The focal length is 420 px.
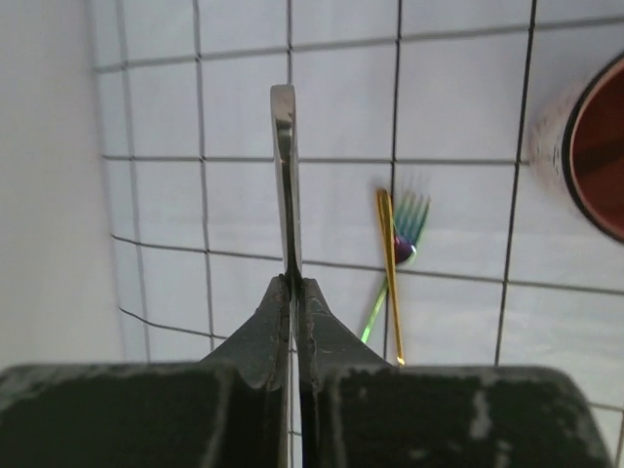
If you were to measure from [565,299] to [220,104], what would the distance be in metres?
0.298

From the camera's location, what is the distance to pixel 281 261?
14.02 inches

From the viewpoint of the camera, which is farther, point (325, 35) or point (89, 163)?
point (89, 163)

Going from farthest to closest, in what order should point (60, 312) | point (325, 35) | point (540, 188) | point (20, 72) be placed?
point (60, 312) > point (20, 72) > point (325, 35) > point (540, 188)

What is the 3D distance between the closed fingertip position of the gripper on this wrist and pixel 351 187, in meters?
0.185

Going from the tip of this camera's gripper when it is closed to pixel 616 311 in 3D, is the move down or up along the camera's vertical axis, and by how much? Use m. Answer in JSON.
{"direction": "down", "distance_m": 0.033}

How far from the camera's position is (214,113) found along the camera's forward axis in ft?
1.152

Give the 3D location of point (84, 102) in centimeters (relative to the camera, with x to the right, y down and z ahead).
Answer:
(-22.6, -13.0, 40.7)

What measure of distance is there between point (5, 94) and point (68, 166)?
81 millimetres

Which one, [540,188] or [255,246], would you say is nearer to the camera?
[540,188]

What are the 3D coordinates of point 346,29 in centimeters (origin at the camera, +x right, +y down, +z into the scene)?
(2.4, -14.7, 30.1)

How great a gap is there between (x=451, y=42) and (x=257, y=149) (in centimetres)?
16.2

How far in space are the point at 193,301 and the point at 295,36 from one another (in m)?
0.251

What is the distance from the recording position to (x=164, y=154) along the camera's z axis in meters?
0.377

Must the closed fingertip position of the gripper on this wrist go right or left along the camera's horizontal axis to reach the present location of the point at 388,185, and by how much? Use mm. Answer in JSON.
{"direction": "right", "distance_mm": 62}

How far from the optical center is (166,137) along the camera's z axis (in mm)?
373

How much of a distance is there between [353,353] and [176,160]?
13.08 inches

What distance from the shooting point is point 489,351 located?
31.1cm

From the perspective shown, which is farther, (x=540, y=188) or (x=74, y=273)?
(x=74, y=273)

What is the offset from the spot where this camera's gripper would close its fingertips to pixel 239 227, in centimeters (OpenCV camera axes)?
(-5.8, -2.4, 21.5)

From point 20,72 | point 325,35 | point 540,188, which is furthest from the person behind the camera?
point 20,72

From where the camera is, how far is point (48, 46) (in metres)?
0.369

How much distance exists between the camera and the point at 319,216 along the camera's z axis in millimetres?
337

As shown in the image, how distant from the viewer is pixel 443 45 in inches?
11.10

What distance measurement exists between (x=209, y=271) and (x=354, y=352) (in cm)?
32.2

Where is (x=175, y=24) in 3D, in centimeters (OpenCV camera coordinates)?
(-11.5, -17.6, 34.7)

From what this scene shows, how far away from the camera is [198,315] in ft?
1.309
